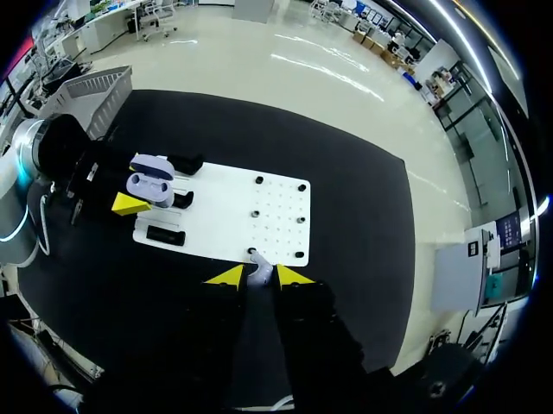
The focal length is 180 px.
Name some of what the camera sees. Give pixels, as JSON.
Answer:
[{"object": "white earbud", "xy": [258, 272]}]

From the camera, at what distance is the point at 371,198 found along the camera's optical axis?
1.272 feet

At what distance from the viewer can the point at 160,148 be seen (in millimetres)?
295

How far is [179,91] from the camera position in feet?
1.14

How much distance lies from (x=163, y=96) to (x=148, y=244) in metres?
0.34

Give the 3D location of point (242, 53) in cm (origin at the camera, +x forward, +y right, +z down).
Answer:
(48.5, -8.4, -52.2)

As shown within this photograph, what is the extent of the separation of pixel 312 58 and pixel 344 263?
806mm

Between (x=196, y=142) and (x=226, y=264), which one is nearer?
(x=226, y=264)

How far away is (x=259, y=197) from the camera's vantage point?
1.021 ft

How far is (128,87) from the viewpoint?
0.29 metres

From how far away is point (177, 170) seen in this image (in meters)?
0.27

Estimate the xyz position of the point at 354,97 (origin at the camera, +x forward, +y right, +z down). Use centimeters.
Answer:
(56.0, 33.9, -39.8)

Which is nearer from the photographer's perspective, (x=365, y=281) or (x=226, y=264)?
(x=226, y=264)

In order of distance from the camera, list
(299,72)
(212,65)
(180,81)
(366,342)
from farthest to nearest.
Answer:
(299,72), (212,65), (180,81), (366,342)

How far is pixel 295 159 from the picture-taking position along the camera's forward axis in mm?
360

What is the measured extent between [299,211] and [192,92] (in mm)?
367

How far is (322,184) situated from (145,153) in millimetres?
357

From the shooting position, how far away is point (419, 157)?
1.936 feet
